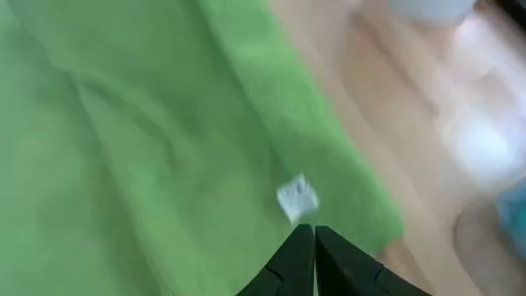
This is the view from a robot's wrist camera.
To grasp the white tag located at 297,194, what opening width is needed? A rough figure will do.
2 centimetres.
Depth to the green towel located at 150,115, please. A rough figure will do.
22 centimetres.
Judging from the image, how far is the white tag located at 297,194 from the green towel located at 150,115? A rough figure will do.
11 centimetres.
